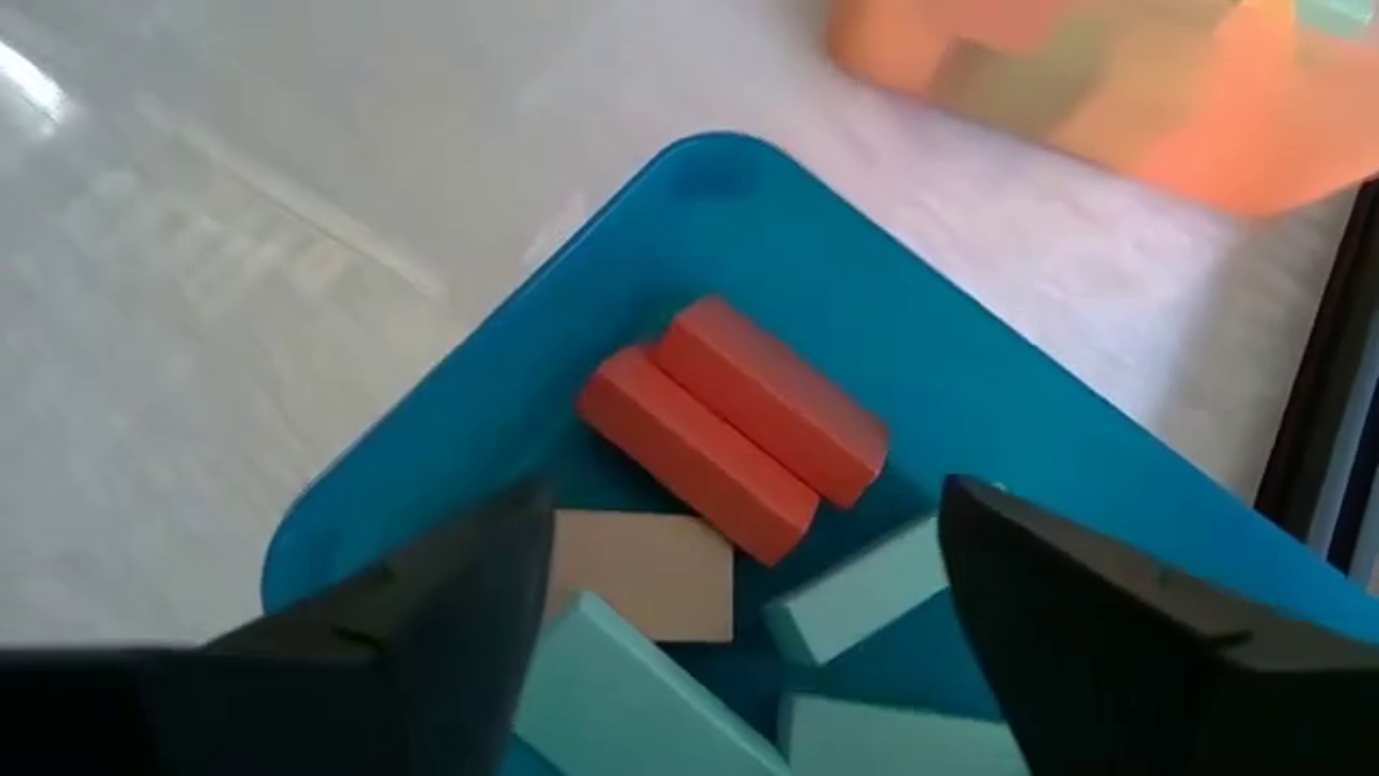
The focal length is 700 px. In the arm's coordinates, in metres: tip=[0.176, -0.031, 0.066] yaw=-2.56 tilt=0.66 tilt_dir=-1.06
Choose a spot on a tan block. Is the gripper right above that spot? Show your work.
Tan block: at (643, 580)
Going straight down, the gripper lands at: (720, 537)
Offset right in the image ≈ -0.017 m
Offset up in the image ≈ -0.010 m
Image right, in the arm's axes = (cos(yaw), sin(yaw)) = (cos(-2.56), sin(-2.56)) = (-0.836, -0.549)
Image up, in the arm's axes = (-sin(yaw), cos(yaw)) = (0.549, -0.836)
Move = offset right × image right + offset up × image up = -0.017 × (-0.836, -0.549) + (-0.010) × (0.549, -0.836) = (0.009, 0.018) m
Target = tip + move = (0.176, -0.031) + (0.009, 0.018) = (0.185, -0.013) m
Length of the move = √(0.009² + 0.018²) = 0.02012 m
Lined up (within 0.02 m)? 0.02012 ≥ 0.02, so no
